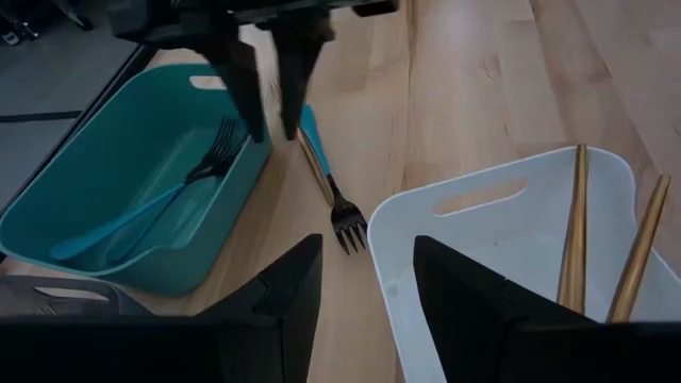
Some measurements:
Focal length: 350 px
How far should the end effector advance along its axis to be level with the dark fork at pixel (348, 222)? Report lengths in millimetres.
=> 159
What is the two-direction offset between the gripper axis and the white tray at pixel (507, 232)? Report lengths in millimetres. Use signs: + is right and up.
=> (103, -50)
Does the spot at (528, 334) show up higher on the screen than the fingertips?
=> no
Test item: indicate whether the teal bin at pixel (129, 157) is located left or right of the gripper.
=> left
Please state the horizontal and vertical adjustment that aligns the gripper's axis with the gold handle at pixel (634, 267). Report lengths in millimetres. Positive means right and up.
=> (133, -35)
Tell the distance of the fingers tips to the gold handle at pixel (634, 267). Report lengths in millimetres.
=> 146
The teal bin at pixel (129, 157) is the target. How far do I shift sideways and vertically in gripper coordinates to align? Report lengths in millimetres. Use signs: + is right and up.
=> (-221, -25)
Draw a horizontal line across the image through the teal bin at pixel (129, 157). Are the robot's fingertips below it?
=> yes
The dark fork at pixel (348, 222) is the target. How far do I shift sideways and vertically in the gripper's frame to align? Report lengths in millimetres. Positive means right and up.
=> (-6, -62)
